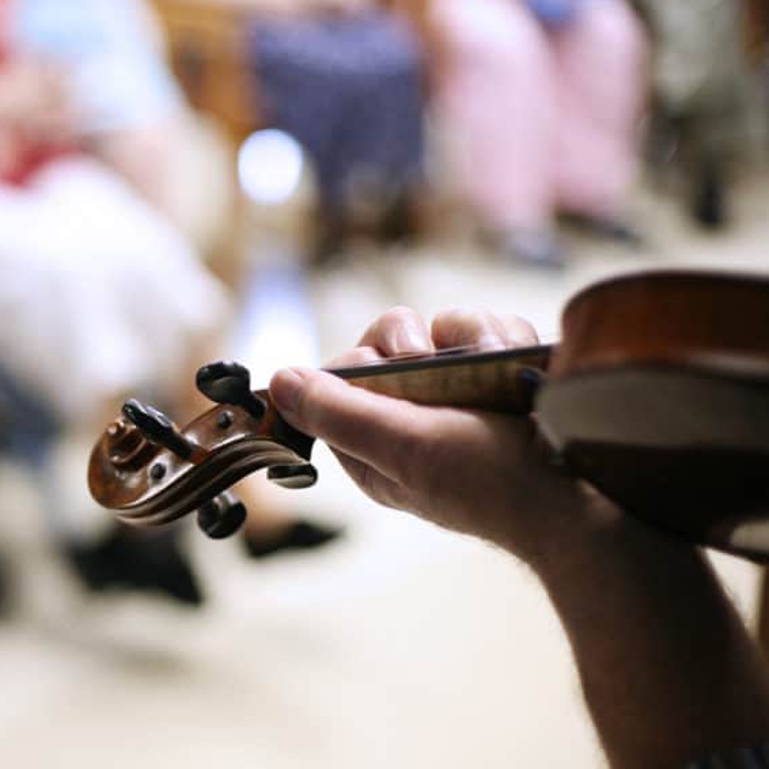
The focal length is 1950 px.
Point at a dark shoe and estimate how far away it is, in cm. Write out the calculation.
Pixel: (137, 565)
Edge pixels: (65, 552), (194, 576)
Span in the image = sqrt((194 - 65)^2 + (576 - 552)^2) = 131 px
Actual span: about 19.5 cm
Distance = focal length * actual span / span in the image = 1950 * 19.5 / 131 = 290.3 cm
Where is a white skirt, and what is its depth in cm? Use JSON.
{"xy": [56, 283], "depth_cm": 289.6}
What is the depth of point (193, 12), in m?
3.87
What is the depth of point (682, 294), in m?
1.56
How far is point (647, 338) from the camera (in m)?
1.55
